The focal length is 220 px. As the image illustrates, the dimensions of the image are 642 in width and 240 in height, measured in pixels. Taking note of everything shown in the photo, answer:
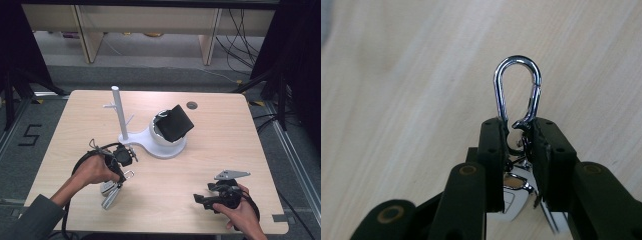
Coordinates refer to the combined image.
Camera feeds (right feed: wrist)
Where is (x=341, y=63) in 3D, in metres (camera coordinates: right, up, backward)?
(-0.106, 0.043, -0.175)

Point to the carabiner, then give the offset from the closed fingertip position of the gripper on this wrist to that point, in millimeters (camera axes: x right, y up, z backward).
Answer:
[518,90], offset (8, 30, -48)

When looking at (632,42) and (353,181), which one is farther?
(353,181)

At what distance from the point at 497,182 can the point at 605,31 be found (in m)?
0.137

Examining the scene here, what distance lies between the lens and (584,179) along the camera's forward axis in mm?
64

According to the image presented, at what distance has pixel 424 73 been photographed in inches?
6.59

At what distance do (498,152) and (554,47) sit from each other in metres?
0.109

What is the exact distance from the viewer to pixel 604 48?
14.8 centimetres

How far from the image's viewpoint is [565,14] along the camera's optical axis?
0.487 ft

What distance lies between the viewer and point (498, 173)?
77 millimetres

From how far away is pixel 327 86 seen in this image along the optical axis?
17.9cm

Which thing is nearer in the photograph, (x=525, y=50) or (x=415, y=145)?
(x=525, y=50)

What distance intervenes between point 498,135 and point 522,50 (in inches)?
3.60

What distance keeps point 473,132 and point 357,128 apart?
9.3cm

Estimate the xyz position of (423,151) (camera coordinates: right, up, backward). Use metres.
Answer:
(-0.045, -0.025, -0.177)

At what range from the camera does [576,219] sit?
0.209 ft

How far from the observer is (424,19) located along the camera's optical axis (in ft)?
0.530

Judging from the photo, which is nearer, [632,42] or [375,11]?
[632,42]
